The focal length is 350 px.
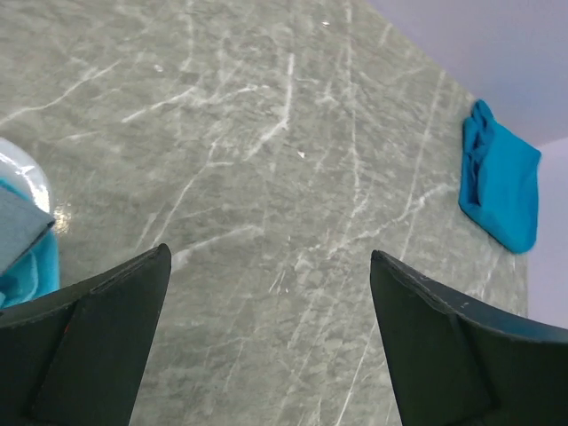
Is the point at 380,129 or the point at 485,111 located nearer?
the point at 380,129

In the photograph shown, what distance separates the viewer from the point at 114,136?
0.298 meters

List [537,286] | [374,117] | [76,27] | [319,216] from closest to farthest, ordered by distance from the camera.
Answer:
[76,27] → [319,216] → [374,117] → [537,286]

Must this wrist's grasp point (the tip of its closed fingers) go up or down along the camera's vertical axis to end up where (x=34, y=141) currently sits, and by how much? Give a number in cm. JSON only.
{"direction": "up", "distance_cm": 7.4}

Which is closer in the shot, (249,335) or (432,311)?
(432,311)

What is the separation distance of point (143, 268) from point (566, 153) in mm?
938

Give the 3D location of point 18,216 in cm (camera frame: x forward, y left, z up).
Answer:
(14.0, 10.8, -0.1)

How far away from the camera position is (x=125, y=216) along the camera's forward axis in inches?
11.58

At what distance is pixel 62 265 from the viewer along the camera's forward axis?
0.264m

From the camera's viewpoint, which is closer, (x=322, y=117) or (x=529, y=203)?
(x=322, y=117)

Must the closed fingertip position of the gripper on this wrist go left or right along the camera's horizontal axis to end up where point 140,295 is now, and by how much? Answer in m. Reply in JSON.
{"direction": "left", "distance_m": 0.043}

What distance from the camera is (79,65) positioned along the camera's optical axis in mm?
290

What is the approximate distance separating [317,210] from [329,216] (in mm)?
20

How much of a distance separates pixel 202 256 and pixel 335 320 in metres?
0.180

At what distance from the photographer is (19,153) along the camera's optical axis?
6.79 inches

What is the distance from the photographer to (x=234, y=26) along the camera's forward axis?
38.4 cm

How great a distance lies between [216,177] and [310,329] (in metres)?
0.194

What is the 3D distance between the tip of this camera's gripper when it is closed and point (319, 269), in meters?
0.263

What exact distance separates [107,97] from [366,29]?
0.396 meters

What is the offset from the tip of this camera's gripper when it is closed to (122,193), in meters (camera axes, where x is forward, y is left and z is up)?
(0.146, 0.131, 0.036)

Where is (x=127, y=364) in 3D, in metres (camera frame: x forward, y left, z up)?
(0.110, 0.050, -0.048)

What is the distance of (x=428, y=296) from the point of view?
93mm

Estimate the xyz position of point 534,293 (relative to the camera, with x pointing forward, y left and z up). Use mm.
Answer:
(714, -524, -162)

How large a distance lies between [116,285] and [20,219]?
7.2 centimetres

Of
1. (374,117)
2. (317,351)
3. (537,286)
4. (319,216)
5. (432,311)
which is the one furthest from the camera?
(537,286)

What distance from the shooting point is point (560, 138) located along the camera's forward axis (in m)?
0.768

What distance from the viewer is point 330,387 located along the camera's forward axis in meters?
0.390
